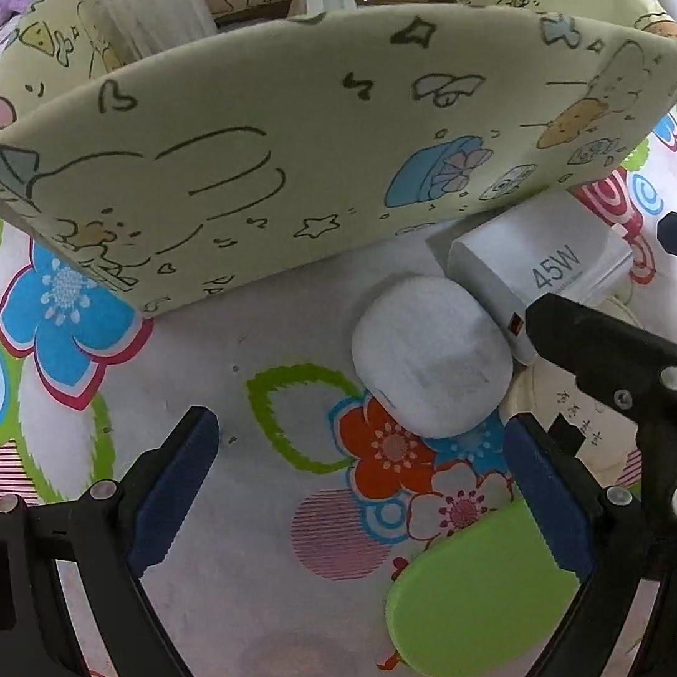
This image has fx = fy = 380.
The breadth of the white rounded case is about 53mm.
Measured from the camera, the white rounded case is 114mm away.
